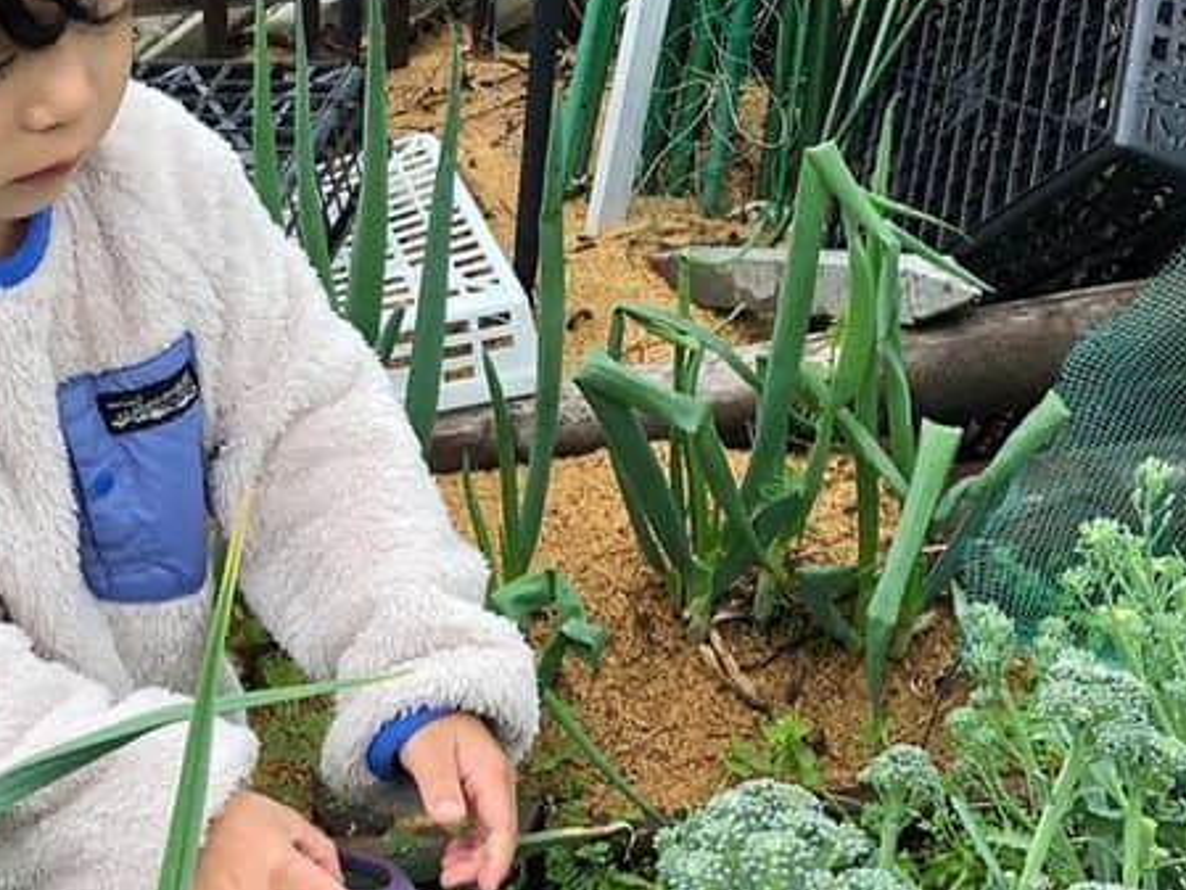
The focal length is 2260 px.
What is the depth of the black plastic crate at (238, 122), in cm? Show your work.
Endpoints: (147, 59), (344, 239)
Real size ≈ 32.6 cm
Apparent size = √((344 − 147)² + (239 − 59)²) = 267 px
Distance = focal length × real size / apparent size = 2260 × 32.6 / 267 = 275.9 cm
